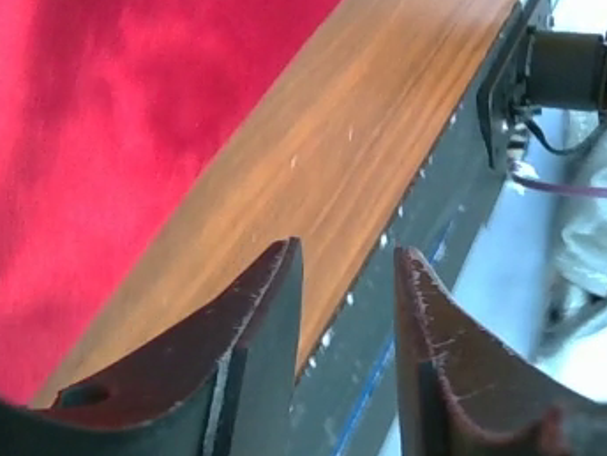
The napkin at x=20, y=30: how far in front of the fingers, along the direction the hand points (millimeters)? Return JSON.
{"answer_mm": 38}
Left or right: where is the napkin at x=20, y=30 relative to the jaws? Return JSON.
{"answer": "left"}
